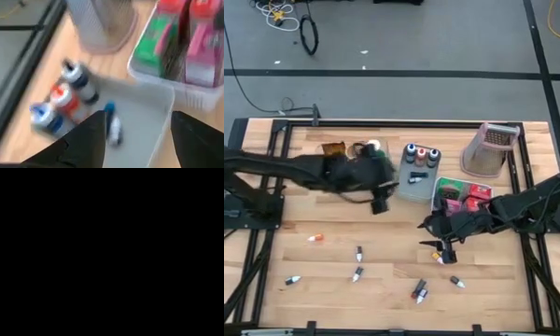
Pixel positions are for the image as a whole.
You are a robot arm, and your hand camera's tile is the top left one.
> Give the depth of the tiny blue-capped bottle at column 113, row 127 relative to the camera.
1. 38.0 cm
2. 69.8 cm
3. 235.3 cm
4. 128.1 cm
1. 38.0 cm
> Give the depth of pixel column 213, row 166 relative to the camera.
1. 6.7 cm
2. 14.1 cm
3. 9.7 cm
1. 6.7 cm
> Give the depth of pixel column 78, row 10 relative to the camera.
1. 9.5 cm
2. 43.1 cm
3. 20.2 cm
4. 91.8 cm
2. 43.1 cm
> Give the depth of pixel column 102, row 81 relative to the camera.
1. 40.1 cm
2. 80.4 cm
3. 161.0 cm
1. 40.1 cm
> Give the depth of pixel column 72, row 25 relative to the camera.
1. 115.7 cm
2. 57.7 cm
2. 57.7 cm
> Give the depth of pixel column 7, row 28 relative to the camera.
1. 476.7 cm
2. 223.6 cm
2. 223.6 cm
